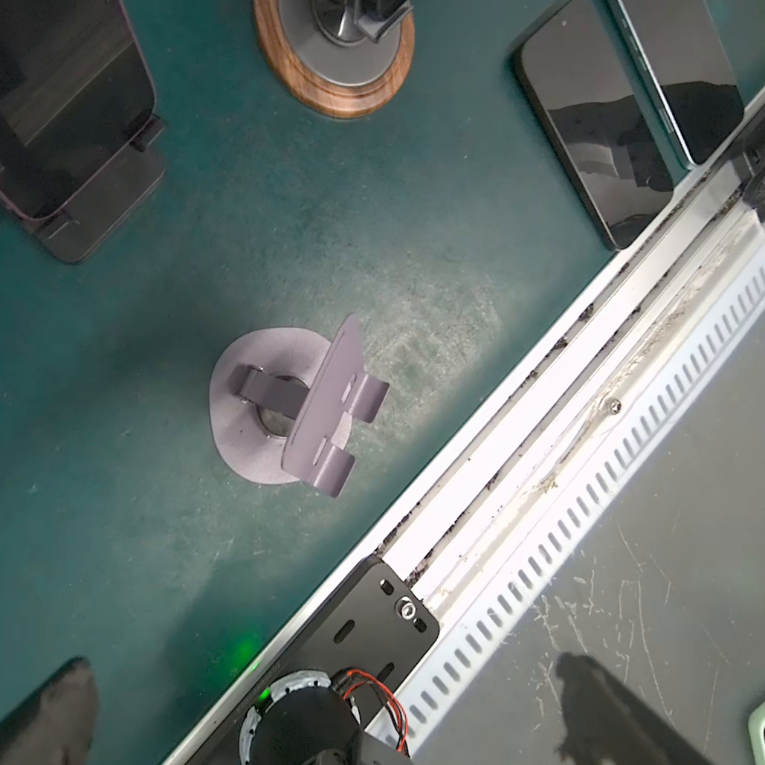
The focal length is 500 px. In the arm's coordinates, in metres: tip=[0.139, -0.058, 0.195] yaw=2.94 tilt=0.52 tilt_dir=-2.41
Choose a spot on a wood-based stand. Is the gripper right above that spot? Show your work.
Wood-based stand: pixel (334, 51)
Spot straight below the gripper: (210, 484)
Error right in the image ~ 0.068 m
Error up in the image ~ 0.220 m
Image right, in the arm's axes = (cos(yaw), sin(yaw)) = (cos(2.94), sin(2.94)) = (-0.980, 0.200)
Image up, in the arm's axes = (-sin(yaw), cos(yaw)) = (-0.200, -0.980)
Move = error right * image right + error up * image up = 0.068 * (-0.980, 0.200) + 0.220 * (-0.200, -0.980) = (-0.111, -0.202) m
New position = tip + move = (0.139, -0.058) + (-0.111, -0.202) = (0.028, -0.260) m
Length of the move = sqrt((-0.111)**2 + (-0.202)**2) = 0.230 m
Lined up (within 0.02 m)? 0.230 >= 0.02, so no
